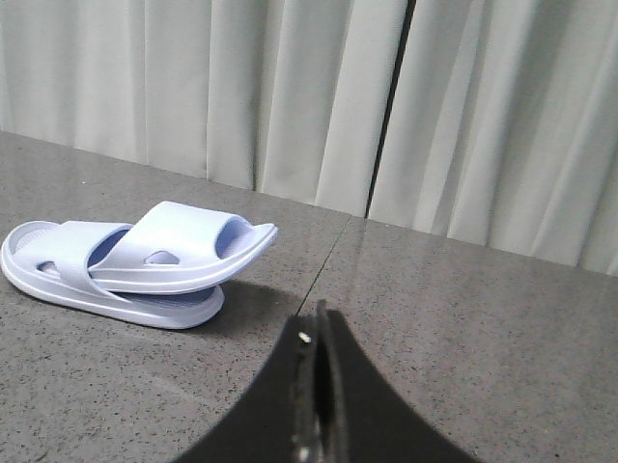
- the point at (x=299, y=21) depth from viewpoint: 70.4 cm
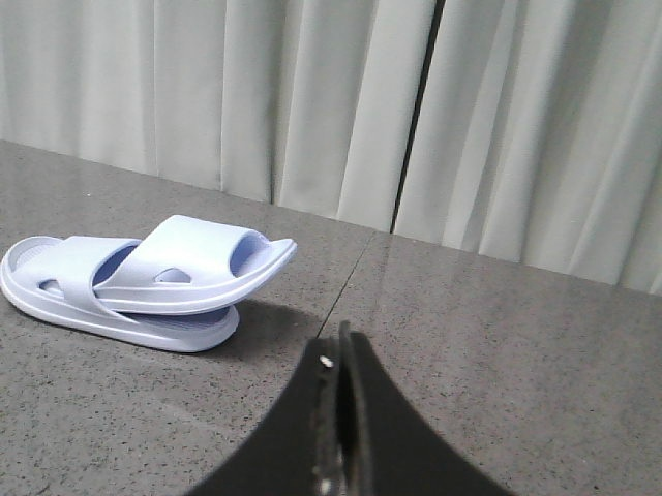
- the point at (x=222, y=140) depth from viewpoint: 80.0 cm
